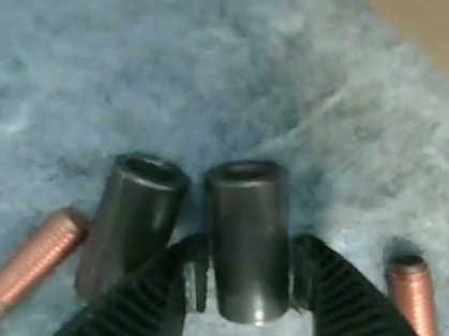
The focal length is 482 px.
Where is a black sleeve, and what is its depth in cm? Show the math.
Position in the image: (246, 217)
Edges: (245, 161), (249, 323)
Apparent size = √((249 - 245)² + (323 - 161)²) = 162 px
Real size ≈ 3.8 cm
Distance from the camera = focal length × real size / apparent size = 482 × 3.8 / 162 = 11.3 cm
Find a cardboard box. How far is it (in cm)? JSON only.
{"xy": [446, 19], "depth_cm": 7.5}
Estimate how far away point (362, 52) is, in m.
0.110
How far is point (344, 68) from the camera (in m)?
0.111
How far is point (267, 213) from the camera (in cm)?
10.6
